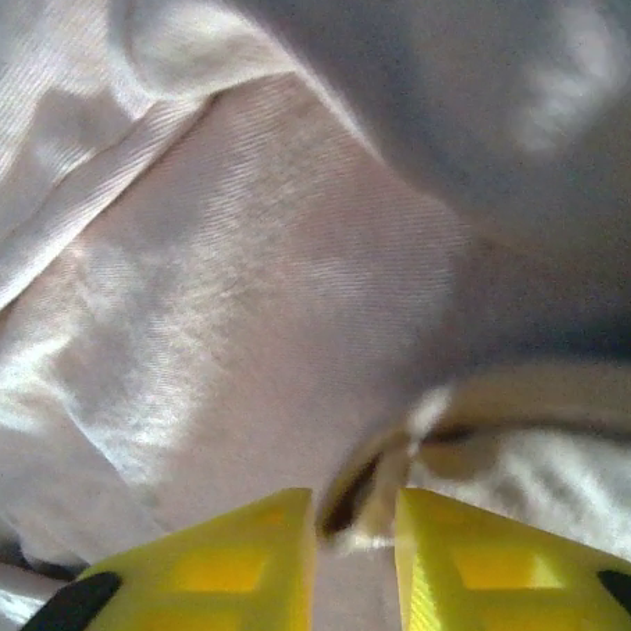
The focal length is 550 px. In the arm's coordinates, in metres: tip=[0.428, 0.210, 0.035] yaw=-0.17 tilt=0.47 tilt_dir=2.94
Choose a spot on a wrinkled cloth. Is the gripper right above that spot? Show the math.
Wrinkled cloth: pixel (195, 255)
Going straight down, the gripper lands at: (393, 455)
Error right in the picture ≈ -0.046 m
Error up in the picture ≈ 0.034 m
Picture right, in the arm's axes = (cos(yaw), sin(yaw)) = (cos(-0.17), sin(-0.17)) = (0.986, -0.169)
Picture up, in the arm's axes = (-sin(yaw), cos(yaw)) = (0.169, 0.986)
Move = error right × picture right + error up × picture up = -0.046 × (0.986, -0.169) + 0.034 × (0.169, 0.986) = (-0.040, 0.041) m
New position = tip + move = (0.428, 0.210) + (-0.040, 0.041) = (0.388, 0.251) m
Distance to move = √((-0.040)² + 0.041²) = 0.057 m
Lined up (within 0.02 m)? 0.057 ≥ 0.02, so no
